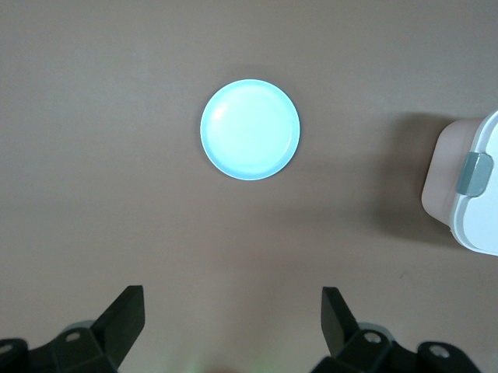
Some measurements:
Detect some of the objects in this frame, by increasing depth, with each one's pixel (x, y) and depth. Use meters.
- white plastic container: [460, 191], 0.458 m
- light blue round lid: [250, 128], 0.574 m

